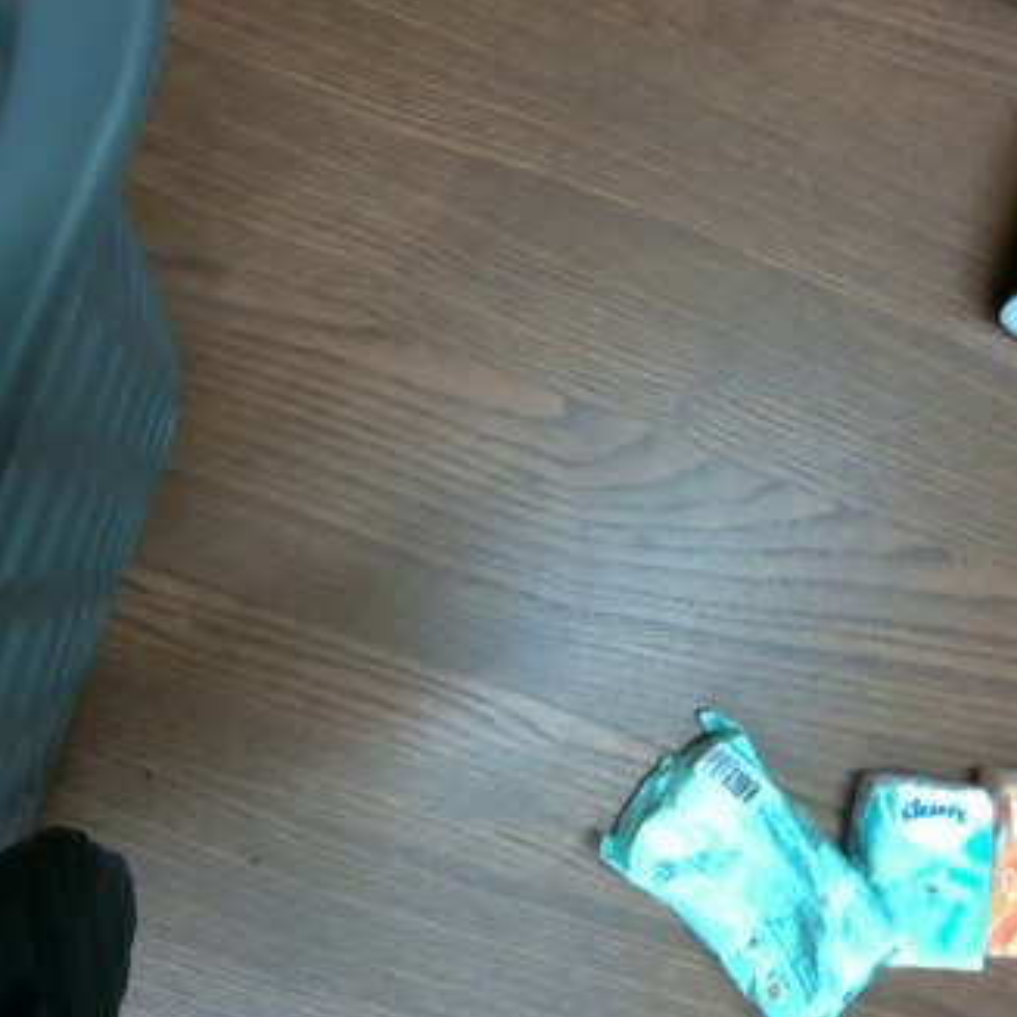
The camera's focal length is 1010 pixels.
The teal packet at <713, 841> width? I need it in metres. Roughly 0.066 m
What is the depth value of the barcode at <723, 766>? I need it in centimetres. Roughly 41.0 cm
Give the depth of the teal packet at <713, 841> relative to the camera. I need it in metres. Roughly 0.407 m
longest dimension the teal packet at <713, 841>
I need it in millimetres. Roughly 117 mm
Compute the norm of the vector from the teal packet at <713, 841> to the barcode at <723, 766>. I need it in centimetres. Roughly 3.0 cm
